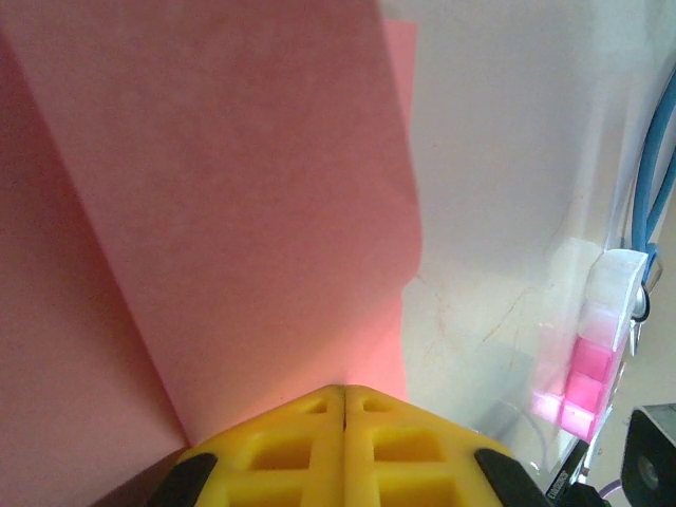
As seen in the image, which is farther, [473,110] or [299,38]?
[473,110]

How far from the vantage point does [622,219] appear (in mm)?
298

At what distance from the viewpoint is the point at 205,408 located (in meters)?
0.068

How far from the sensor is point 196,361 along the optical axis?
0.065 metres

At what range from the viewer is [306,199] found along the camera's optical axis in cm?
7.3

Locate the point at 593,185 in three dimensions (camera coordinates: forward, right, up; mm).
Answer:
(212, 131, 35)

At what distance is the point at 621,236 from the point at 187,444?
1.125ft

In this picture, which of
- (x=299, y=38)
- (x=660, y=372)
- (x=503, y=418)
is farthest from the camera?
(x=660, y=372)

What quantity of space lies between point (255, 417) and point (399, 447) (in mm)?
27

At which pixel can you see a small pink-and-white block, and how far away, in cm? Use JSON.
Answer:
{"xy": [592, 349], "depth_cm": 27.8}

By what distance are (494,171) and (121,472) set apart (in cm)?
11.6

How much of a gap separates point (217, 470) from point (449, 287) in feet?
0.269

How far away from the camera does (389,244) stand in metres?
0.094

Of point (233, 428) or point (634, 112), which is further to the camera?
point (634, 112)

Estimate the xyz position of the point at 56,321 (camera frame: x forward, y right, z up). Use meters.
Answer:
(0.049, -0.034, -0.008)

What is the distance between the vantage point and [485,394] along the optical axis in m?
0.172

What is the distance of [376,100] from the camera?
7.9 centimetres

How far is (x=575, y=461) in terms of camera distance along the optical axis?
0.431m
